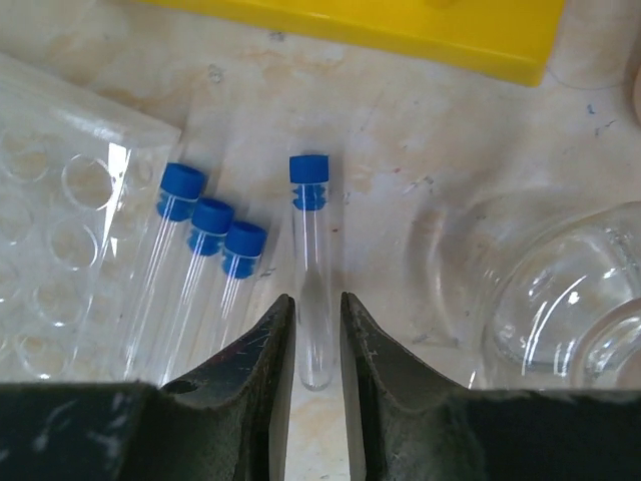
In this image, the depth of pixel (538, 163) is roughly 14 centimetres.
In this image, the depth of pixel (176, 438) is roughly 4 centimetres.
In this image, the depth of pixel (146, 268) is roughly 16 centimetres.
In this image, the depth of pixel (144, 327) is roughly 16 centimetres.
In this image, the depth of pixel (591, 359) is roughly 10 centimetres.
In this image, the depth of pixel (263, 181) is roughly 15 centimetres.
